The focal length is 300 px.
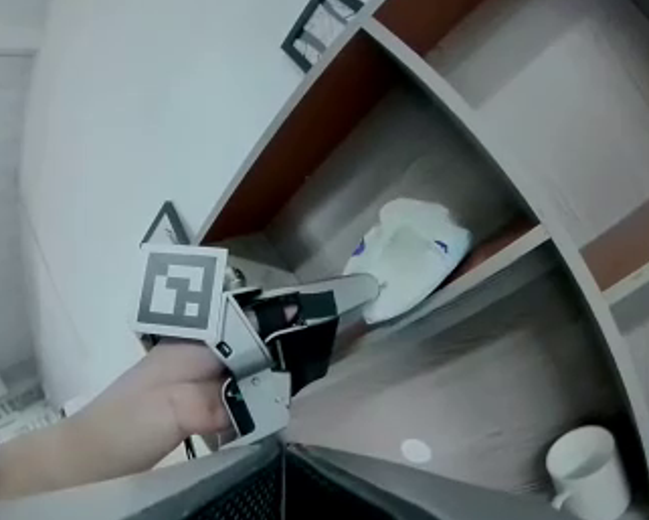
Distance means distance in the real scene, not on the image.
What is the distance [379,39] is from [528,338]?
343 mm

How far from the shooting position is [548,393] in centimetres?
31.7

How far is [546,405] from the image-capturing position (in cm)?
31.9

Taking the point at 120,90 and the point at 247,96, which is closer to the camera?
the point at 247,96

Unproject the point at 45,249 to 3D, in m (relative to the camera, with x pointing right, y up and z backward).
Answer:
(-1.459, 0.098, -1.239)

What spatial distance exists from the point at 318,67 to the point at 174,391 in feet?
0.941

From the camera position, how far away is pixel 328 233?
1.418ft

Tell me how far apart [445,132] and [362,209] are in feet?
0.446

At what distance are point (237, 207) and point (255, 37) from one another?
0.948 ft

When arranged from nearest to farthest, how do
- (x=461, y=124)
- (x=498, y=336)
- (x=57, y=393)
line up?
(x=461, y=124) < (x=498, y=336) < (x=57, y=393)

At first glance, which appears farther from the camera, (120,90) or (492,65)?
(120,90)

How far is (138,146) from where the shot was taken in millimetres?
618

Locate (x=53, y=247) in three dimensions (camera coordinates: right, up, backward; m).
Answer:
(-1.282, 0.096, -1.141)

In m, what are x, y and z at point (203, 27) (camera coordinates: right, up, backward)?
(-0.203, 0.426, -0.463)

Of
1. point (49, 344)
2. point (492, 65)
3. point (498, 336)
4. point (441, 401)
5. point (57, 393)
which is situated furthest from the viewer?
point (57, 393)

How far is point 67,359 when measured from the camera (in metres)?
1.506

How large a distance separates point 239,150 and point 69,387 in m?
2.474

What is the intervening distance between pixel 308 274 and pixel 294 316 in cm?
23.9

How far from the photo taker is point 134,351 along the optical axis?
2.814 ft

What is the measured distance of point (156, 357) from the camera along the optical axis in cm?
19.0

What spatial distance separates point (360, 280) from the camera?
25.4cm

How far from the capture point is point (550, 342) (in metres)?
0.311

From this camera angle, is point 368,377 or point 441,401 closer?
point 441,401
